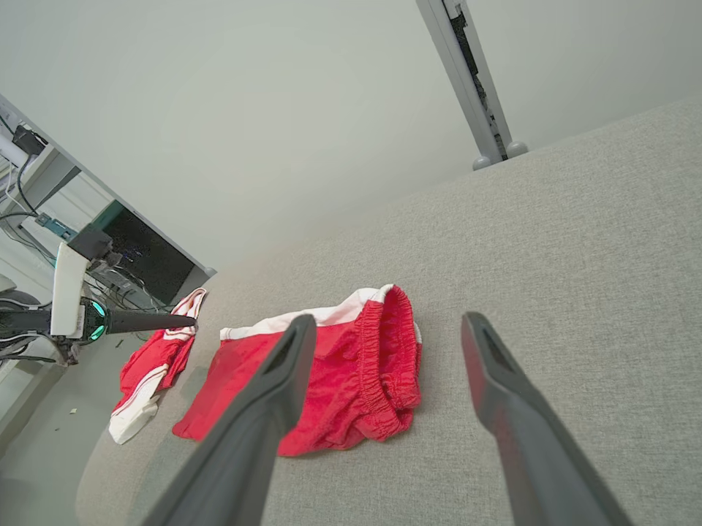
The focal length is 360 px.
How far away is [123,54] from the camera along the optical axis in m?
0.766

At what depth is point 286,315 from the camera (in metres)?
0.434

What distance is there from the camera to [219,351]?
47.7 centimetres

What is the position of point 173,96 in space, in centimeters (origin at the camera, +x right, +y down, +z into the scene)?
(-38.4, -36.2, 81.1)

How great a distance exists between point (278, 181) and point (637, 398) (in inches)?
33.25

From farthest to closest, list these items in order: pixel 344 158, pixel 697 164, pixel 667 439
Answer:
pixel 344 158 → pixel 697 164 → pixel 667 439

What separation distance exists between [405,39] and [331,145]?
264 mm

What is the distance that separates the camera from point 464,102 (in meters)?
0.663

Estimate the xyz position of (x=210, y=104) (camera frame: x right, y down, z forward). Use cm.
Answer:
(-30.0, -34.3, 80.1)

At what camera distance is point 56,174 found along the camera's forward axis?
1.121 m

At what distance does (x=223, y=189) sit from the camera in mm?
979

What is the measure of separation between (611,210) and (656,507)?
22.5 cm

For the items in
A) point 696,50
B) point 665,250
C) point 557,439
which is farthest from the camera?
point 696,50

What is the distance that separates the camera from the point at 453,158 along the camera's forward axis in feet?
2.451

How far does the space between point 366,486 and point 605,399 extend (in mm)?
174

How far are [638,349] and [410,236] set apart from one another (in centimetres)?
26.7

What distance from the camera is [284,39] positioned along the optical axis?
66.3 cm

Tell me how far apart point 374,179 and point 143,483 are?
26.38 inches

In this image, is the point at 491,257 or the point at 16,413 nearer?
the point at 491,257

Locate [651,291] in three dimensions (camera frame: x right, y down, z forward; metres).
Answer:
(0.206, 0.020, 0.228)

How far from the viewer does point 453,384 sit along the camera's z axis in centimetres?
26.8

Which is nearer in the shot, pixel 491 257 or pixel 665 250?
pixel 665 250

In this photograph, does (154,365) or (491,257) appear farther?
(154,365)
